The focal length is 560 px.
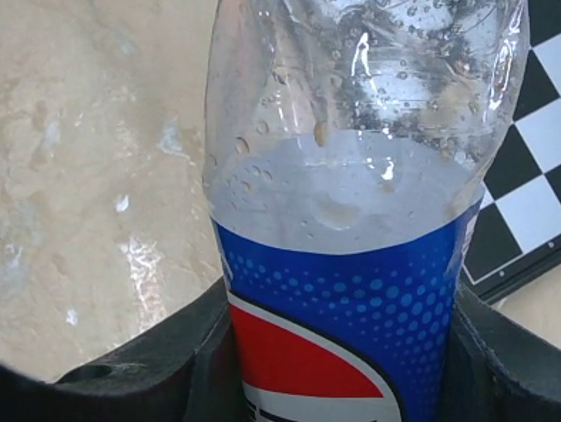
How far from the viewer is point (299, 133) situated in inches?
3.17

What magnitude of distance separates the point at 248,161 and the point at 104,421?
0.178ft

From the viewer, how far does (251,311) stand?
9.3cm

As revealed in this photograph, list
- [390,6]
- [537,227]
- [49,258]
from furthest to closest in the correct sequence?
[49,258] > [537,227] > [390,6]

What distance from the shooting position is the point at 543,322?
32.8cm

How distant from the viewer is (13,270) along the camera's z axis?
1.118 feet

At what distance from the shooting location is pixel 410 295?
8.7 cm

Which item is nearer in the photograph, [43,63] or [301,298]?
[301,298]

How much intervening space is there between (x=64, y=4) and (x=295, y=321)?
33.6 centimetres

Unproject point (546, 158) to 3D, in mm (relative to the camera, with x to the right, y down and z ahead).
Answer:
(160, -31, 320)

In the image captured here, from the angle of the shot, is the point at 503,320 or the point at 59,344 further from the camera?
the point at 59,344

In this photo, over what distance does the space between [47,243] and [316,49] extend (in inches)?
11.85

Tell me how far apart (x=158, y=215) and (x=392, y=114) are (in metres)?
0.277

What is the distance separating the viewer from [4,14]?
0.360 m

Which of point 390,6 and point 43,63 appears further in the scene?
point 43,63

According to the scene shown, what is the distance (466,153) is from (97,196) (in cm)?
29.1

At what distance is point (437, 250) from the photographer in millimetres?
88

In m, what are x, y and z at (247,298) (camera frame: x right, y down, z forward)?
(-0.005, 0.014, 0.093)

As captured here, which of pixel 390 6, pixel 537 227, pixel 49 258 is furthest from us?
pixel 49 258

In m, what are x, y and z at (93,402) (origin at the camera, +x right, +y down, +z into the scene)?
(-0.011, 0.011, 0.035)

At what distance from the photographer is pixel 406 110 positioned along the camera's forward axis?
0.266ft

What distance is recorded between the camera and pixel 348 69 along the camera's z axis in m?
0.079

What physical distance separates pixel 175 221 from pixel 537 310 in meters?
0.226
